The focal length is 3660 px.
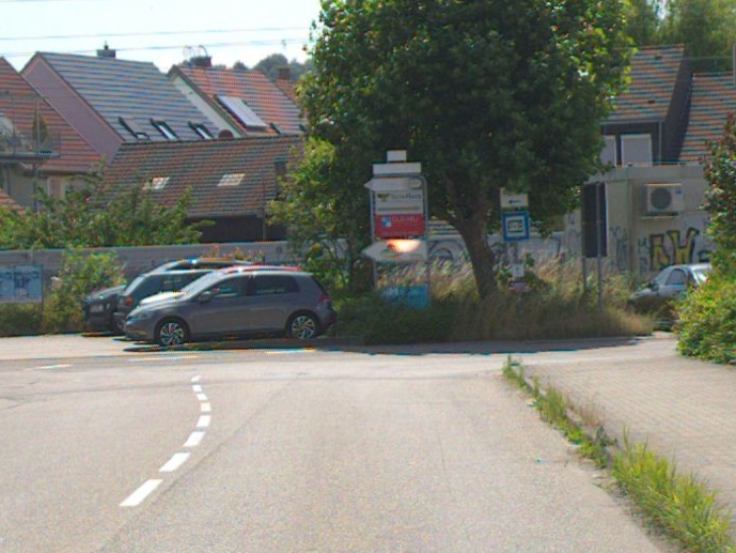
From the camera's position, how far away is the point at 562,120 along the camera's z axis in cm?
7389

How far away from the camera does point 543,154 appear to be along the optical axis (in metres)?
74.0

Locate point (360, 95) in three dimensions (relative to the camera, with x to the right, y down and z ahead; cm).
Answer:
(-15, -375, 7673)

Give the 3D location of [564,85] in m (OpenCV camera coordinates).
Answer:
(3.97, -3.84, 74.09)

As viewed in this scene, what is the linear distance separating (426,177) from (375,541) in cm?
5368

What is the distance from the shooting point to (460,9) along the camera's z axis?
246 ft

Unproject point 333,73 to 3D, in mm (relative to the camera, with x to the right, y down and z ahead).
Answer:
(-712, -4266, 77539)

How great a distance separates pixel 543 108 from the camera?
2909 inches

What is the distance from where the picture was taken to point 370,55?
251 feet

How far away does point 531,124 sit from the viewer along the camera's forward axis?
2937 inches

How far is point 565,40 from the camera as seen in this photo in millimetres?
74920

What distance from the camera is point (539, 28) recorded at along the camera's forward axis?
245 feet

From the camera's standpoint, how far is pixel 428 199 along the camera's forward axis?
74910mm
